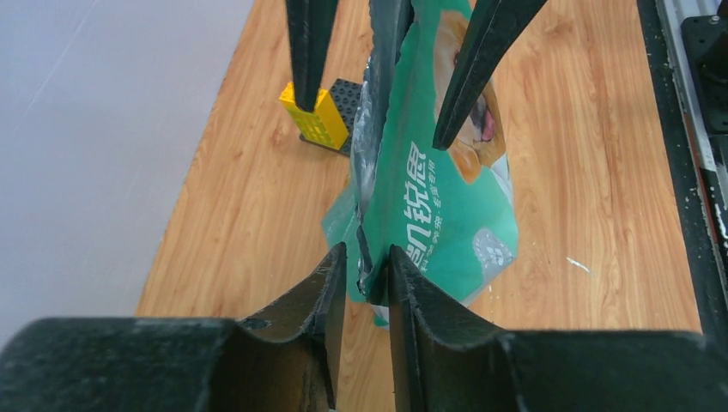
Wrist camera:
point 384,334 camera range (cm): 44.9
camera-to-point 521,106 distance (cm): 54.1
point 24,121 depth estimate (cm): 39.5
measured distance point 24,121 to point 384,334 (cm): 46.3
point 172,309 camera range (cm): 52.3
